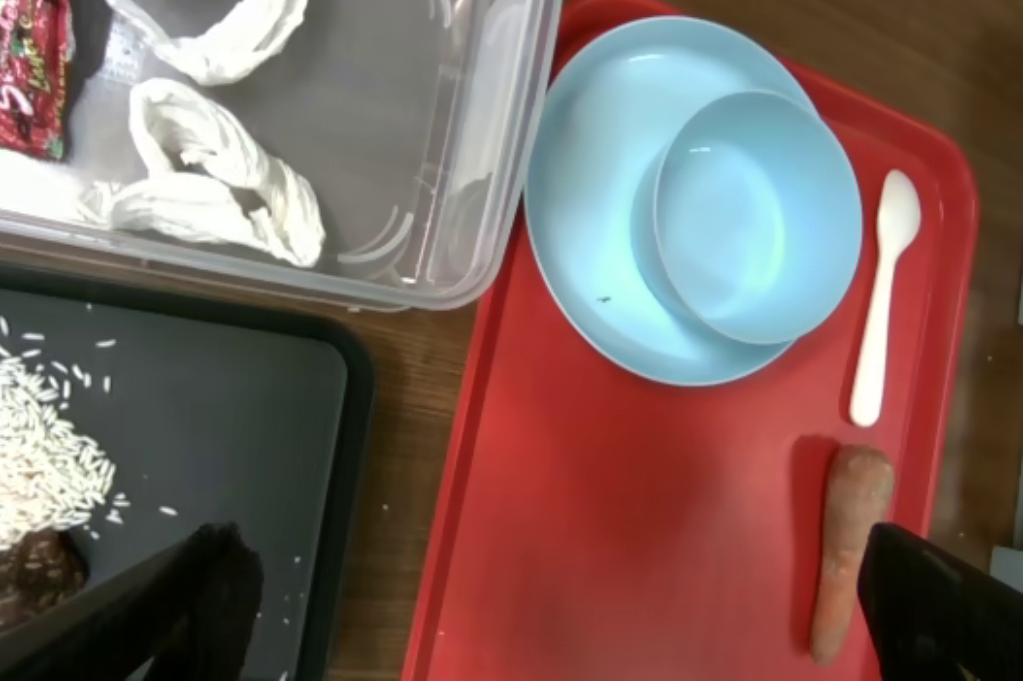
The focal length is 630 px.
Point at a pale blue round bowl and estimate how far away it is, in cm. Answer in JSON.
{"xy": [746, 218], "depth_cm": 34.6}
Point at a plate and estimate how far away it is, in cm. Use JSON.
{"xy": [668, 63], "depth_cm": 32.6}
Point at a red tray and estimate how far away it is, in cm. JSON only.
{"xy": [622, 563], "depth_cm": 32.6}
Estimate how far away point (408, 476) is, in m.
0.290
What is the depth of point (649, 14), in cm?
31.8
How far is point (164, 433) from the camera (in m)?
0.255
